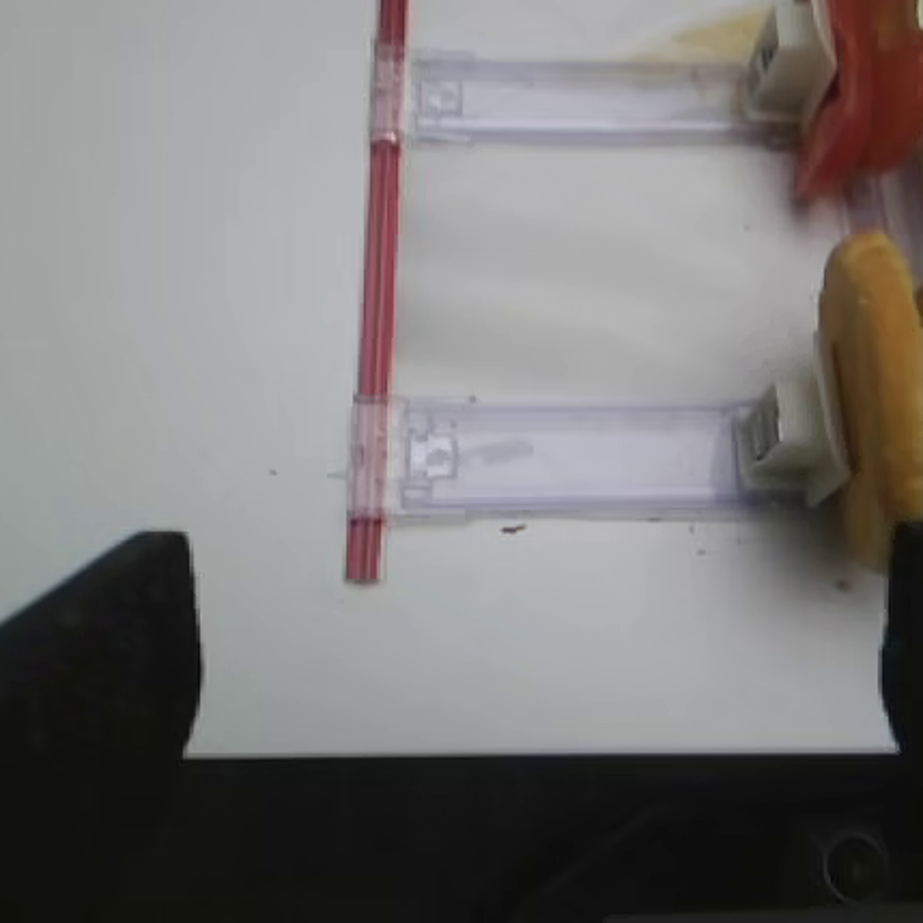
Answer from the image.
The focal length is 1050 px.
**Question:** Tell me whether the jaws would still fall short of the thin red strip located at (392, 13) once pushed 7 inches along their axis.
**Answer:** yep

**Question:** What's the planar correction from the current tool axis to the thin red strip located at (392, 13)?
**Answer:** 5.1 centimetres to the left and 4.5 centimetres up

